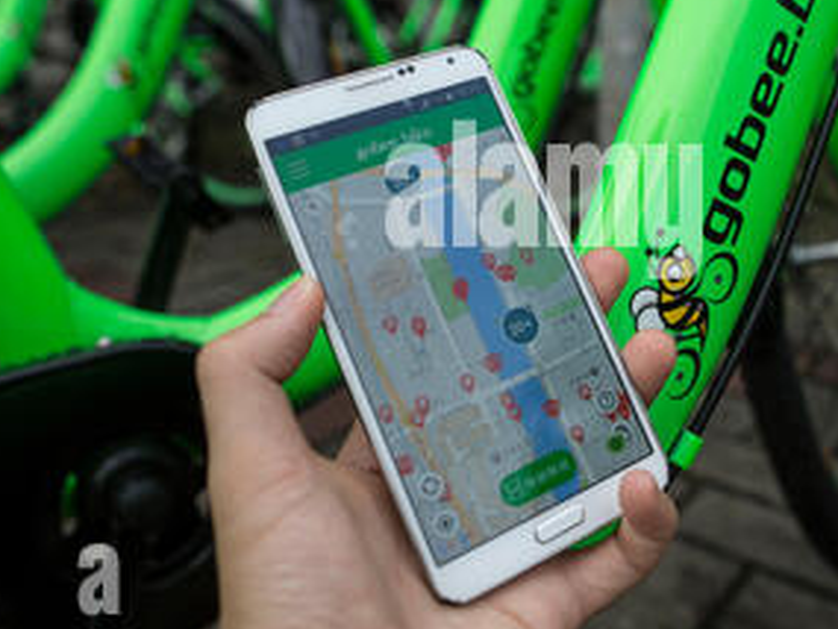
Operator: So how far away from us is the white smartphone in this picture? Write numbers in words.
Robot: two hundred ninety-nine millimetres
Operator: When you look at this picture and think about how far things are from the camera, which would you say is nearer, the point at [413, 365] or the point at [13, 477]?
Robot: the point at [413, 365]
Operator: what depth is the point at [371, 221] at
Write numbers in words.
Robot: two hundred ninety-eight millimetres
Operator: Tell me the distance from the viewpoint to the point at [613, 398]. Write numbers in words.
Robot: three hundred one millimetres
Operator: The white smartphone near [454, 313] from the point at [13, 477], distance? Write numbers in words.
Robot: one hundred ninety-six millimetres
